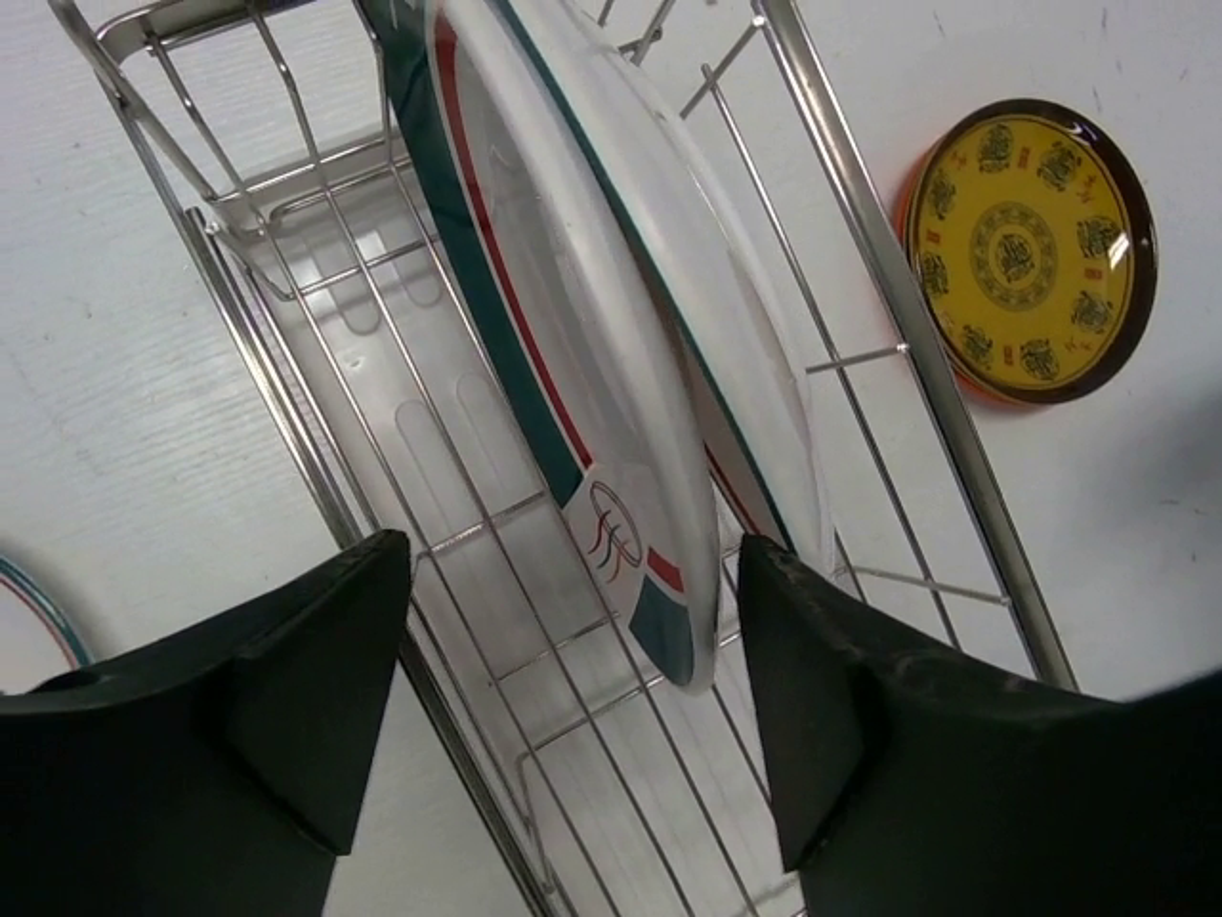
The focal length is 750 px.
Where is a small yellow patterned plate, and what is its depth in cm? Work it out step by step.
Pixel: (1024, 220)
Edge pixels: (977, 111), (1095, 389)
Apparent span = sqrt((1095 - 977)^2 + (389 - 111)^2) = 302 px
Actual span: about 15.2 cm
Depth = focal length * actual span / apparent span = 750 * 15.2 / 302 = 37.7 cm
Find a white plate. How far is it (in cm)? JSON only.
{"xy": [621, 381], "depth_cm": 10.8}
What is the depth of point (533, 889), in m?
0.199
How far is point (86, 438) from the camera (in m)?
0.297
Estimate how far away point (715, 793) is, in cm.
35.5
